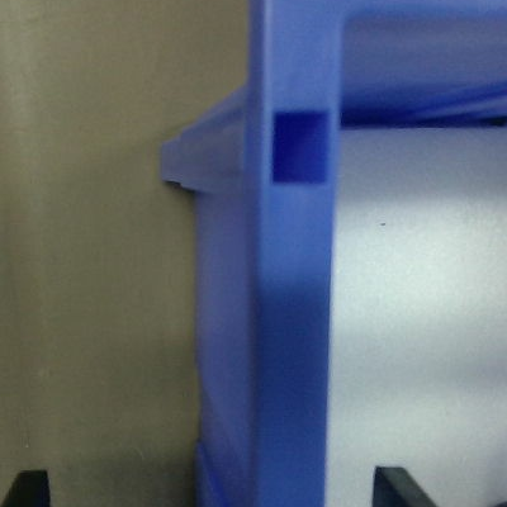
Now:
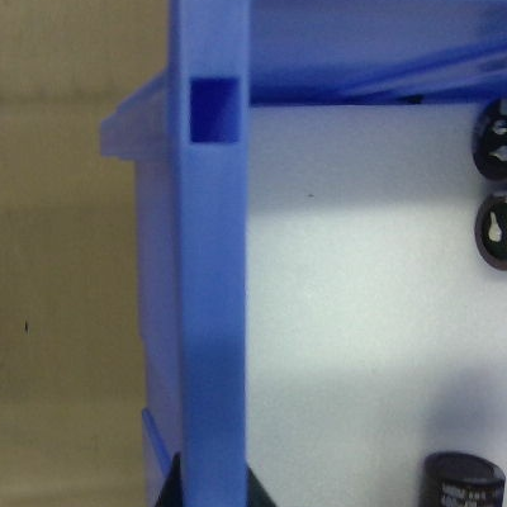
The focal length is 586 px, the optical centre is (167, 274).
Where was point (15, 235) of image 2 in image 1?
out of view
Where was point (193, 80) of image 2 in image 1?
moved
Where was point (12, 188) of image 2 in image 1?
out of view
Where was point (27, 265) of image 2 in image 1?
out of view
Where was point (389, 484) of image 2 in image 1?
out of view
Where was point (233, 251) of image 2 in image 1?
moved
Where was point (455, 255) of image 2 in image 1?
out of view
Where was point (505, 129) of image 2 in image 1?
out of view
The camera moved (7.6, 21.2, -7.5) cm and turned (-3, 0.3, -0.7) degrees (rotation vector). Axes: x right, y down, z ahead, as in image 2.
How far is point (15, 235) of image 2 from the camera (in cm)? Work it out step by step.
In image 1: out of view, so can't triangulate
Estimated depth ≈ 34.3 cm
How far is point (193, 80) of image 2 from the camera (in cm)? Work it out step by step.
In image 1: it moved, so can't triangulate
Estimated depth ≈ 9.4 cm
